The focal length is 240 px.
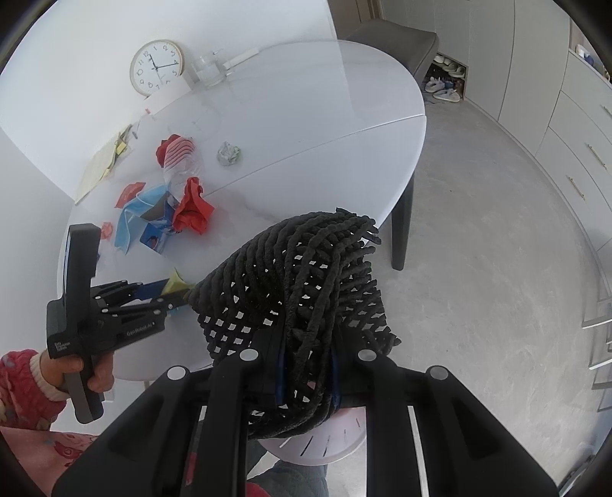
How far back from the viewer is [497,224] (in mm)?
896

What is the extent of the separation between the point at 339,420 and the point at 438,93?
220.9 cm

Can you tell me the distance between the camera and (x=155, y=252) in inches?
12.33

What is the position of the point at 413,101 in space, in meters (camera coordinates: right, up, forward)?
(0.190, 0.264, 0.320)

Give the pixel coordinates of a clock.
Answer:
[155,66]

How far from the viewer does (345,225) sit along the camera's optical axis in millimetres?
137

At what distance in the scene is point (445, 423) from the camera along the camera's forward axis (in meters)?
0.042

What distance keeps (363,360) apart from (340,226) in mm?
82

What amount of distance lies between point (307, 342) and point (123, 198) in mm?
523

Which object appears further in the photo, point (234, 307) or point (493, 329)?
point (493, 329)

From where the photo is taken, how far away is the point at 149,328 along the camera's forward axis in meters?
0.162

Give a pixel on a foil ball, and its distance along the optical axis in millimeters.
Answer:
[229,153], 340 millimeters

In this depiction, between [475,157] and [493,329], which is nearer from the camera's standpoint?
[493,329]

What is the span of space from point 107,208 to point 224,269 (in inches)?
22.99

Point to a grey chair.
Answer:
[397,38]

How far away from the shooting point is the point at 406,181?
0.836 ft

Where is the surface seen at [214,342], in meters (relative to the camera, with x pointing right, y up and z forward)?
(-0.048, -0.048, 0.113)

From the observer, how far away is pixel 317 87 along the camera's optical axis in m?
0.407

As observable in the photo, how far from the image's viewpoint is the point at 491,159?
1048 mm

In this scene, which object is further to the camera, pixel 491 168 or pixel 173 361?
pixel 491 168

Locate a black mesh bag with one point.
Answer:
(298,282)
